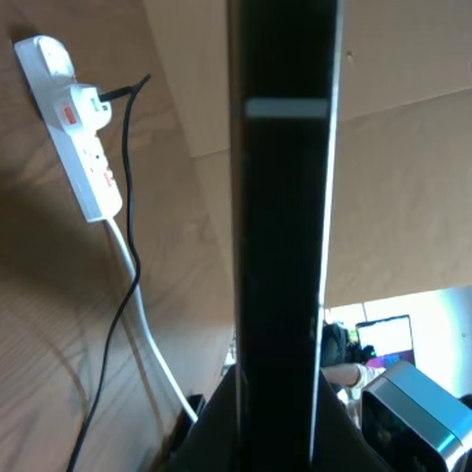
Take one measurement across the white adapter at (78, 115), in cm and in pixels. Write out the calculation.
Real size ≈ 20.6 cm
Edges: (44, 35), (118, 210)
Apparent size = √((118 − 44)² + (210 − 35)²) = 190 px
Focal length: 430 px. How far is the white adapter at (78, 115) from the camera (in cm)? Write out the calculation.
Distance = focal length × real size / apparent size = 430 × 20.6 / 190 = 46.6 cm
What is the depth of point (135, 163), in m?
0.664
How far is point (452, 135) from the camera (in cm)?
84.2
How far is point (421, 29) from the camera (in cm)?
78.9
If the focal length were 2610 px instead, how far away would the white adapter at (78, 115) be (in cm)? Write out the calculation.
Distance = focal length × real size / apparent size = 2610 × 20.6 / 190 = 283.0 cm
